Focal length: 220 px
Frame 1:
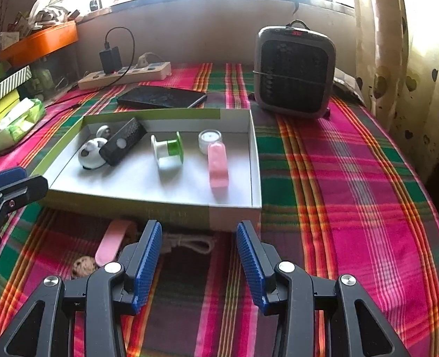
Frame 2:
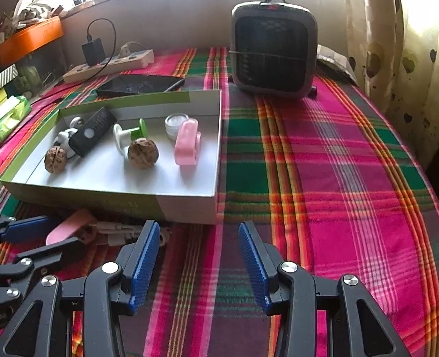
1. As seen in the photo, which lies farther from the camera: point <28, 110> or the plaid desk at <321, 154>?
Point <28, 110> is further.
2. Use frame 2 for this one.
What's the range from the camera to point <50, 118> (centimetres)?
Around 22.3 cm.
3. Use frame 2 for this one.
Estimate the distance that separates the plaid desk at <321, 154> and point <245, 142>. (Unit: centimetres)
8.2 cm
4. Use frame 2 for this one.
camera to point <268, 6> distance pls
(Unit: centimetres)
Its depth is about 19.7 cm.
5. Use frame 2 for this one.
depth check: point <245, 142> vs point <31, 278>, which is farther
Point <245, 142>.
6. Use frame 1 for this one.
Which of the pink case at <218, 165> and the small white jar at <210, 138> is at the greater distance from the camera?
Probably the small white jar.
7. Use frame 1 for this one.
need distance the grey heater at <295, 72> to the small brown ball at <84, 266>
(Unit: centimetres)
The distance is about 31.8 cm.
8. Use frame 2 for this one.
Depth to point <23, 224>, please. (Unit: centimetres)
Somewhere near 11.3 cm.
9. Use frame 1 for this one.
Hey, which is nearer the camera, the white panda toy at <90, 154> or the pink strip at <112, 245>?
Looks like the pink strip.
